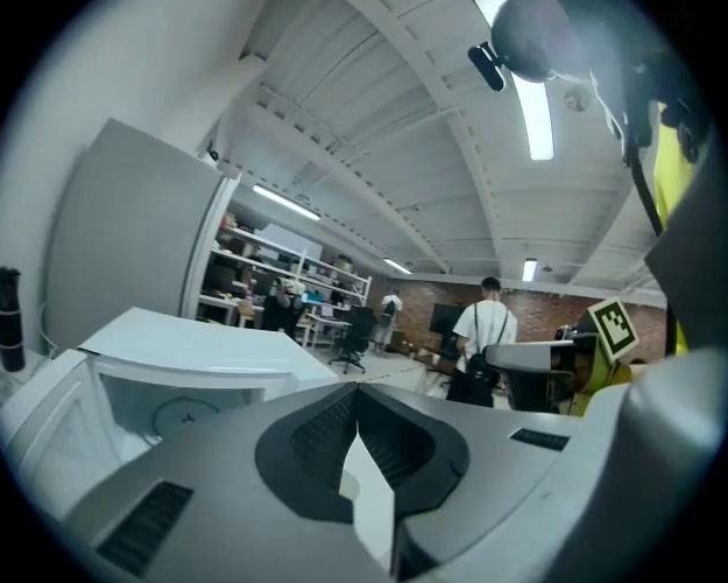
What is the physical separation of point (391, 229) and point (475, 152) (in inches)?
95.53

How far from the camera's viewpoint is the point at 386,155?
5.845 ft

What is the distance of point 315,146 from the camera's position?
1770 mm

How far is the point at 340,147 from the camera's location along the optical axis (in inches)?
70.84

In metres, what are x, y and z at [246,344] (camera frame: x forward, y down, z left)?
(0.349, 0.120, 0.267)

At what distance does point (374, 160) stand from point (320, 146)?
69.6 cm

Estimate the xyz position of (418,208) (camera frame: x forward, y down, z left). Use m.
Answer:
(2.608, -1.334, -0.874)

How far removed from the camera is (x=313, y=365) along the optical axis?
0.363m

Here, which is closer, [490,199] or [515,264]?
[490,199]

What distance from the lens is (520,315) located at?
3.255 metres

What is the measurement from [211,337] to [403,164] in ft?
7.903

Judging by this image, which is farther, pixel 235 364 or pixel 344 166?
pixel 344 166

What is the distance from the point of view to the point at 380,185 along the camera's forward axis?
7.777 ft

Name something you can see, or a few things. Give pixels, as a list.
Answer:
- person (488, 337)

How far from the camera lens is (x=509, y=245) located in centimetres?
266.7

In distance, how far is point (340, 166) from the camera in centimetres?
205.0

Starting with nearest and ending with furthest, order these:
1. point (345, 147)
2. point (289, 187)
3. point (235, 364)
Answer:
point (235, 364) < point (345, 147) < point (289, 187)

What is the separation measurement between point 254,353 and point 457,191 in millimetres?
2686
